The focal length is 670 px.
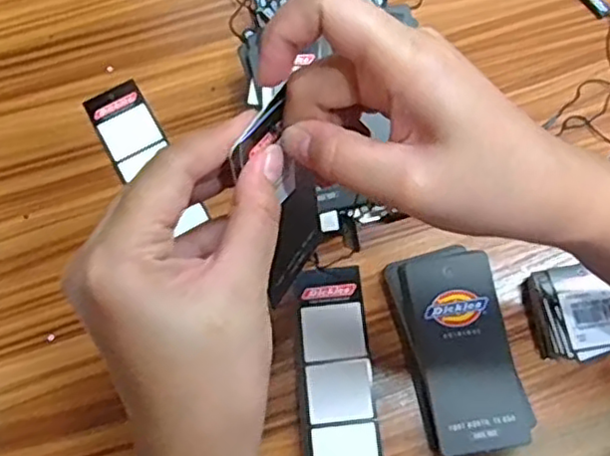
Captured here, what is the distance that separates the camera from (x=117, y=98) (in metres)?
0.46

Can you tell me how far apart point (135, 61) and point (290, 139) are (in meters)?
0.27

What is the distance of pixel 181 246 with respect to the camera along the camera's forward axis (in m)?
0.26

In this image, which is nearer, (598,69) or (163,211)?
(163,211)

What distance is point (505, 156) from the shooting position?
8.76 inches

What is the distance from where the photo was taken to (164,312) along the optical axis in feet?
0.70

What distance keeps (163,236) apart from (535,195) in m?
0.12

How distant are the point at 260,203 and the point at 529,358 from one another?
232 millimetres

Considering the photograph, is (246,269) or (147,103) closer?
(246,269)

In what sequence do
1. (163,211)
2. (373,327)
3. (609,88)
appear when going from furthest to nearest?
(609,88) → (373,327) → (163,211)

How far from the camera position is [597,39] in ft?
1.50

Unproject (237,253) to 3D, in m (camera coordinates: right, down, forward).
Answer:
(-0.023, 0.009, 0.230)

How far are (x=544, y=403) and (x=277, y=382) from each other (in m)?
0.15

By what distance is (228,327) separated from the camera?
22.4 centimetres

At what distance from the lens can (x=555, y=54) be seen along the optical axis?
0.45 m

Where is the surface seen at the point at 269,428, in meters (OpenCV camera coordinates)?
(-0.020, 0.115, 0.387)

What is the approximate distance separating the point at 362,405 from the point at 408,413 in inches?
1.37

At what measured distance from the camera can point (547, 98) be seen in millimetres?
443

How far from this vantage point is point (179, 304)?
0.713ft

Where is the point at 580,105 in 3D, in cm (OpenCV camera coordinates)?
(18.5, -8.2, 44.0)

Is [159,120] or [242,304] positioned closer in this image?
[242,304]

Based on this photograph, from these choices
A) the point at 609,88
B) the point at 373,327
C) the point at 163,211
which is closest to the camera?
the point at 163,211

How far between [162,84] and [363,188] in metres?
0.28
